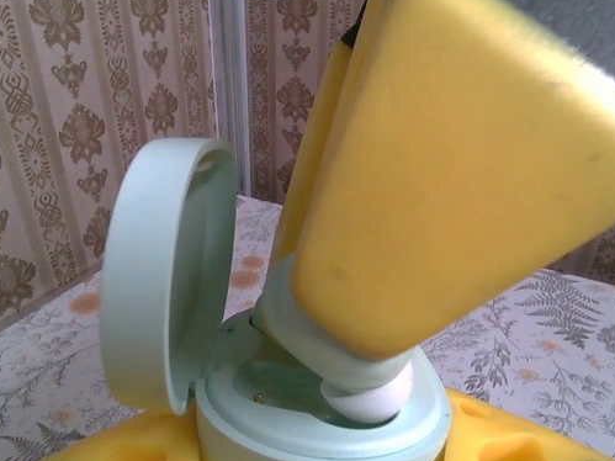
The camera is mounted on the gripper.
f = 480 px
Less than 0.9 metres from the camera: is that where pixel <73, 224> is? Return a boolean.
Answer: True
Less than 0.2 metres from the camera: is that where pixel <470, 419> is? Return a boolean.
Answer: True
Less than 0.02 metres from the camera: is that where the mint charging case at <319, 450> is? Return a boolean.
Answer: False
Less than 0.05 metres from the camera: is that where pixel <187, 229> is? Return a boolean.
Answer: False
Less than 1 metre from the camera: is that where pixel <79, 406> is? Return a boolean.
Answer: True
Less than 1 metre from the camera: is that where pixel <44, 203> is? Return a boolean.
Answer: True
